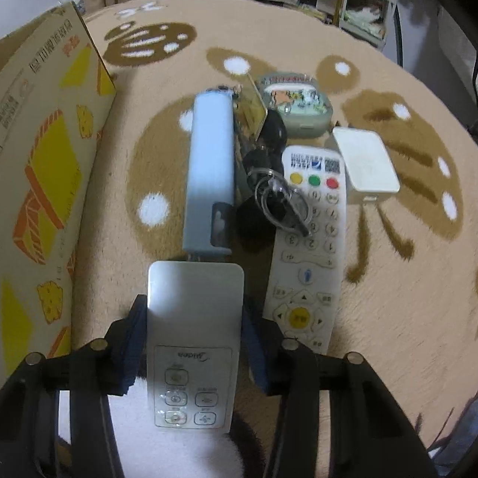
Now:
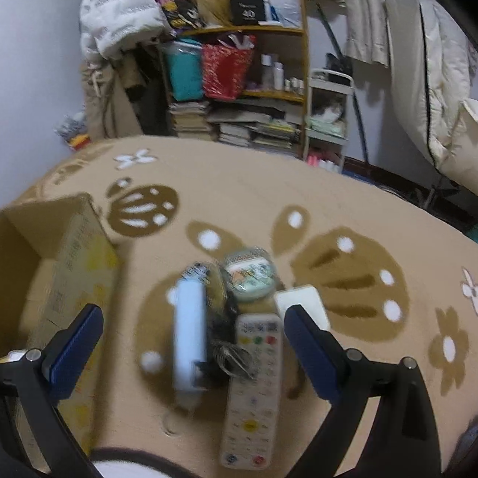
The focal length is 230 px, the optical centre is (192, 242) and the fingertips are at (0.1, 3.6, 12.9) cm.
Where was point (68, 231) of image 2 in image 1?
[40, 28]
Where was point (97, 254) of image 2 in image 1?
[83, 68]
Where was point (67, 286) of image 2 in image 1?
[27, 94]
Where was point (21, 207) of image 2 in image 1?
out of view
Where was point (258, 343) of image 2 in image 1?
[315, 185]
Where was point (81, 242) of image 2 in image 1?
[59, 46]
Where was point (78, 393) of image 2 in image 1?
[43, 265]
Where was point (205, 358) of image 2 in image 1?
[232, 202]
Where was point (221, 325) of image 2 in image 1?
[261, 154]
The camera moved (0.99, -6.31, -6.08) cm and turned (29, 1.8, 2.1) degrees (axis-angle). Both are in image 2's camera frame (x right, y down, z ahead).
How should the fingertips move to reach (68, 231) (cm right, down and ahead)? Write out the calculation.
Same point in image 1: (40, 28)
Lens distortion: too large to triangulate
Depth by eye ≈ 16.8 cm
Right of the camera ≈ -10.1 cm
Down from the camera ≈ -0.9 cm
Offset = (right, down, depth) - fingertips = (-10.1, -0.9, 16.8) - (0.1, 3.6, 12.9) = (-10.2, -4.5, 3.9) cm
Between the fingers? no
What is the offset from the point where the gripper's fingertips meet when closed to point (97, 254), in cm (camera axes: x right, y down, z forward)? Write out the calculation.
Same point in image 1: (83, 68)
Lens distortion: too large to triangulate
Depth by eye ≈ 22.0 cm
Right of the camera ≈ -9.7 cm
Down from the camera ≈ 1.2 cm
Offset = (right, down, depth) - fingertips = (-9.7, 1.2, 22.0) - (0.1, 3.6, 12.9) = (-9.8, -2.4, 9.1) cm
Between the fingers? no
